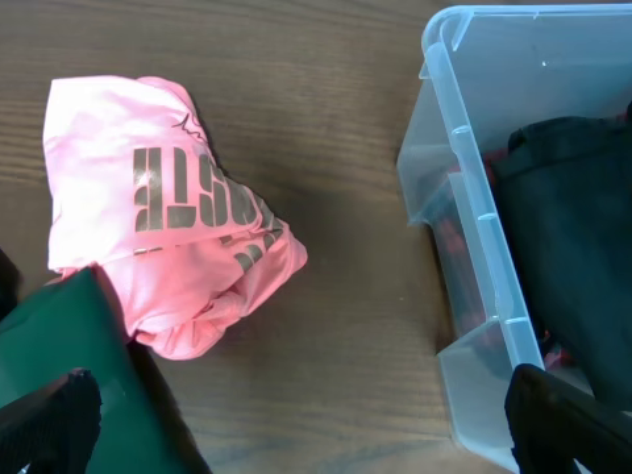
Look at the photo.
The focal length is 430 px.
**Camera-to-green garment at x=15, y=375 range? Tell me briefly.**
That's 23.8 centimeters.

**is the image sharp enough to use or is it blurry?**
Mostly sharp, evenly lit

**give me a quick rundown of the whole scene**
A pink cloth item with grey block lettering lies bunched up on a dark wood-grain surface, with a dark green item at the lower left. On the right is a translucent plastic bin holding dark fabric and something reddish. Black gripper fingertips show at the lower left and lower right.

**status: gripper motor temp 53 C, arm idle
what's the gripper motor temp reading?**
53 C

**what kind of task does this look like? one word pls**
Tidying

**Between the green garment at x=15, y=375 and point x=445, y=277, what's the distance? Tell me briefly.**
Just about 29.6 centimeters.

